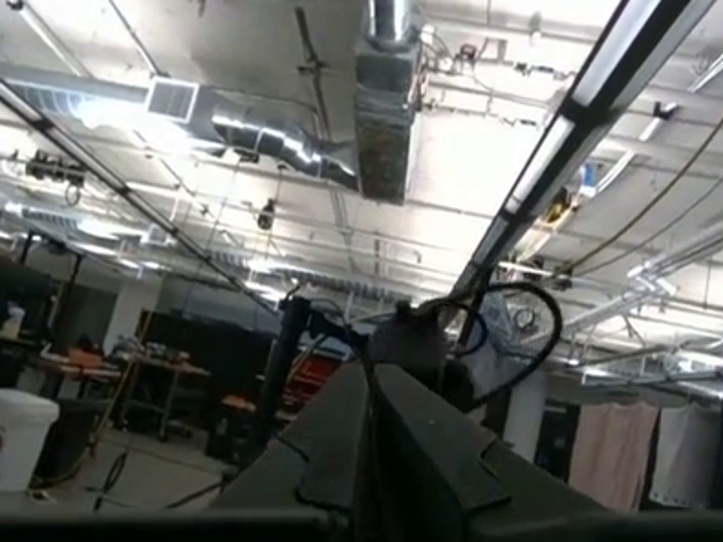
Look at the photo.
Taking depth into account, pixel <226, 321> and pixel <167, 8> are 2.96 m apart.
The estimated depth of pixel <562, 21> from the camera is 2.81 m.
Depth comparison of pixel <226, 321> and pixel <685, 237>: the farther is pixel <226, 321>.
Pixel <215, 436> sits 5.41 m from the camera.
